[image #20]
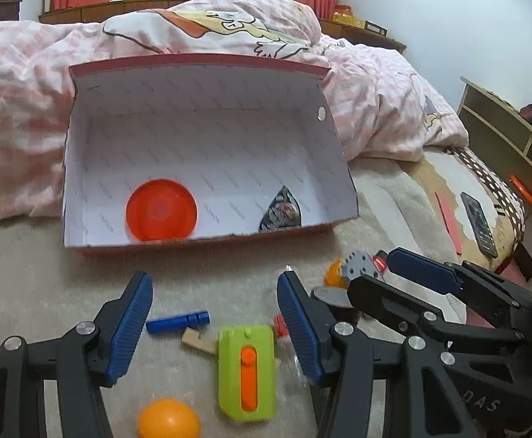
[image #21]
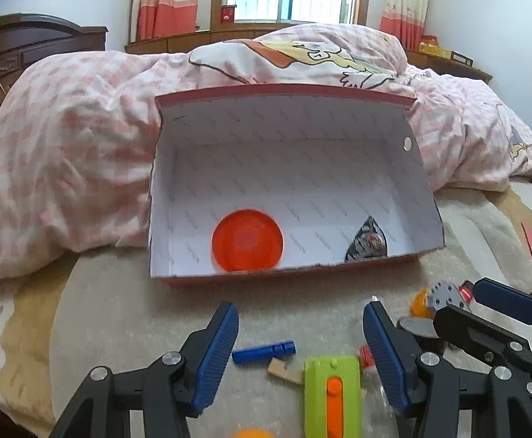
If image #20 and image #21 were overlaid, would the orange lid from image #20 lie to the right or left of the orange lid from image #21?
Left
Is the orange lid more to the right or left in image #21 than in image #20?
Right
